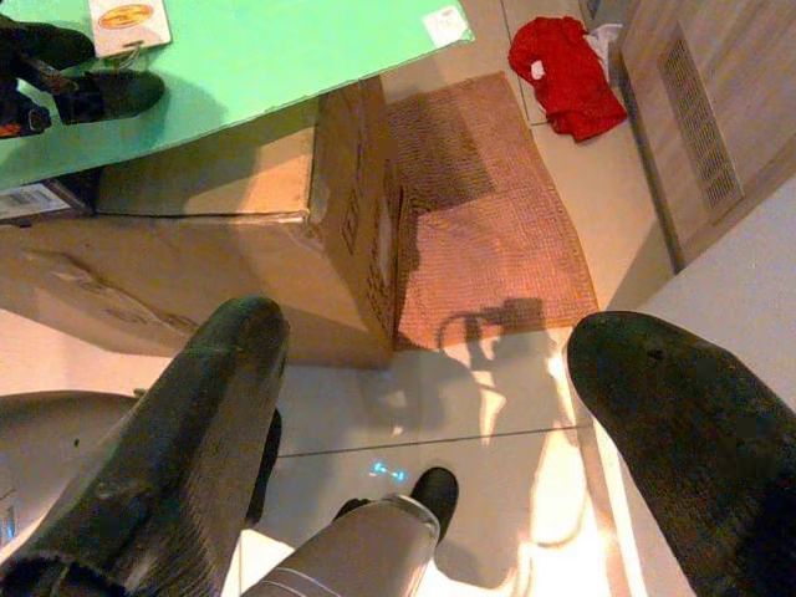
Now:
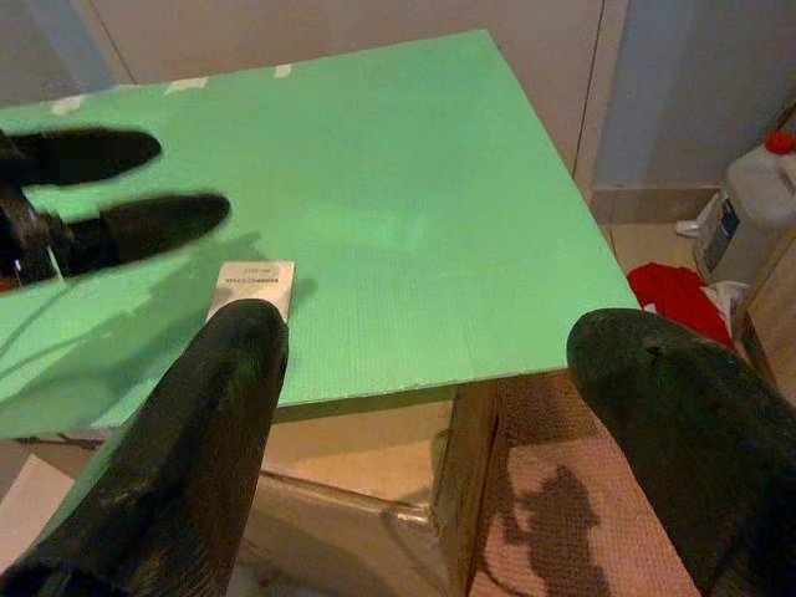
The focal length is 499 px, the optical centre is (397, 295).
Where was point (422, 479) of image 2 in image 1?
[296, 190]
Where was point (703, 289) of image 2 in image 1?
[585, 37]
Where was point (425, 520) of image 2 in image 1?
[301, 220]
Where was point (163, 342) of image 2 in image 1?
hidden
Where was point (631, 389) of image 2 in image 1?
on the gripper
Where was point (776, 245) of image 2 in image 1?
out of view
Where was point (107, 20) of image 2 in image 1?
out of view
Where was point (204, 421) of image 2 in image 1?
on the gripper
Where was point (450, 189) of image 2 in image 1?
out of view
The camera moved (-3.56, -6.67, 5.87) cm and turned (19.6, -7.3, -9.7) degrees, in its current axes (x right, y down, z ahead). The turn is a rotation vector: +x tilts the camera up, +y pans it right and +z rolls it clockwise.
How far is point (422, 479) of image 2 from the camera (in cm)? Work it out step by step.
Match in image 1: (296, 190)
Lens distortion: small
With the camera's turn undone = (296, 190) rotated by (-19.6, 7.3, 9.7) degrees = (366, 353)
Disparity in y = 353 - 479 = -126 px
Pixels from centre = 353 - 295 = 58 px
Depth = (focal length · move down - pixels from centre · move ahead) / disparity = (499 · (-6.67) - 58 · 5.87) / (-126) = (-3328.33 - 340.46) / (-126) = -3668.79 / (-126) = 29.1 cm
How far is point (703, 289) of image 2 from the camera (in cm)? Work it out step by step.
Match in image 1: (585, 37)
Lens distortion: small
With the camera's turn undone = (585, 37) rotated by (-19.6, 7.3, 9.7) degrees = (665, 256)
Disparity in x = 665 - 703 = -38 px
Pixels from centre = 665 - 397 = 268 px
Depth = (focal length · move right - pixels from centre · move ahead) / disparity = (499 · (-3.56) - 268 · 5.87) / (-38) = (-1776.44 - 1573.16) / (-38) = -3349.6 / (-38) = 88.1 cm
